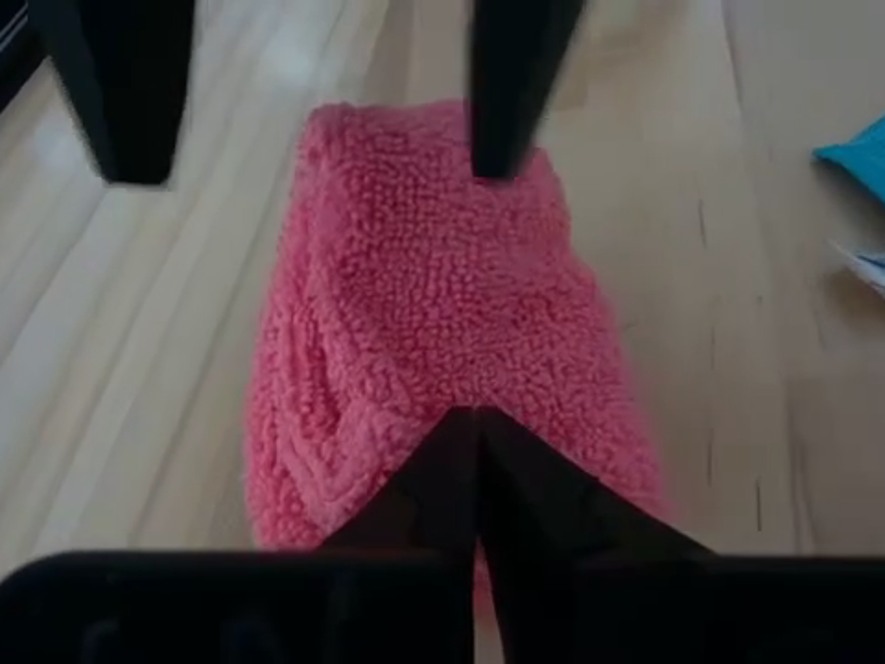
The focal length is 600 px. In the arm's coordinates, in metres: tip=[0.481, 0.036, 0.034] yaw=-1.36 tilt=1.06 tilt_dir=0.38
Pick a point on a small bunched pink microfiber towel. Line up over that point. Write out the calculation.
Small bunched pink microfiber towel: pixel (426, 351)
Going straight down, the gripper lands at: (521, 515)
Gap right in the image ~ -0.010 m
Gap up in the image ~ 0.017 m
Image right, in the arm's axes = (cos(yaw), sin(yaw)) = (cos(-1.36), sin(-1.36)) = (0.209, -0.978)
Image up, in the arm's axes = (-sin(yaw), cos(yaw)) = (0.978, 0.209)
Move = gap right * image right + gap up * image up = -0.010 * (0.209, -0.978) + 0.017 * (0.978, 0.209) = (0.015, 0.013) m
New position = tip + move = (0.481, 0.036) + (0.015, 0.013) = (0.496, 0.049) m
Length of the move = sqrt(0.015**2 + 0.013**2) = 0.01985 m
Already lined up (within 0.02 m)? 0.01985 < 0.02, so yes
